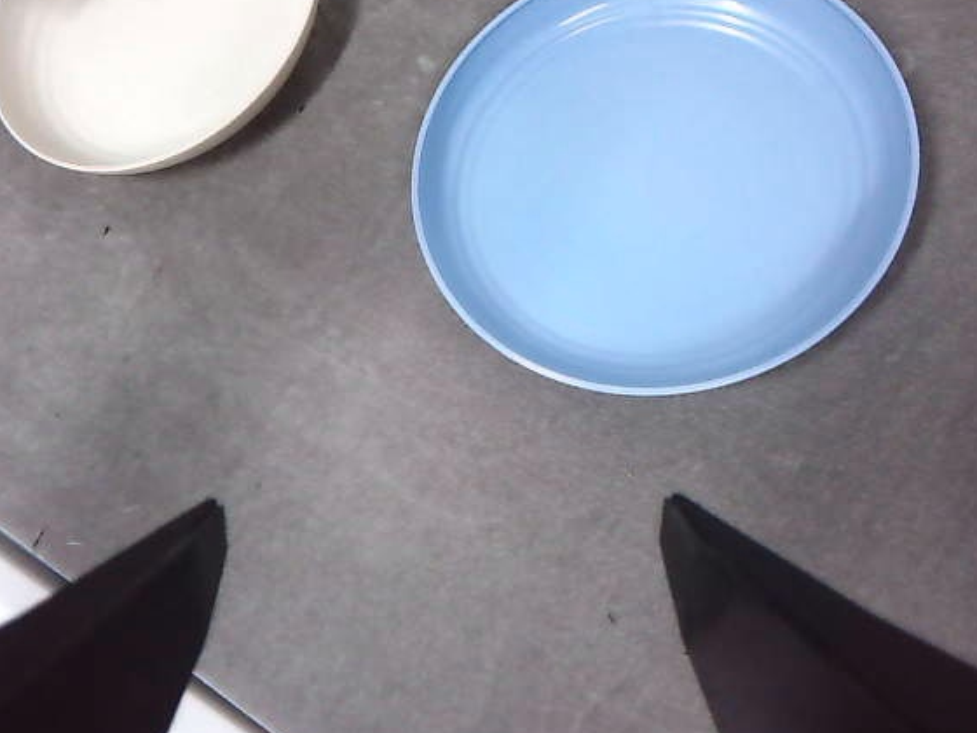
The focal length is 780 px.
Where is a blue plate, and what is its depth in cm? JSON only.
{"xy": [665, 161], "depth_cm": 34.2}
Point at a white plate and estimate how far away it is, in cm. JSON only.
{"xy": [149, 42], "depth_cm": 44.1}
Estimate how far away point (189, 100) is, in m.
0.421
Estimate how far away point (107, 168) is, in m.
0.393
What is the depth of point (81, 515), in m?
0.372
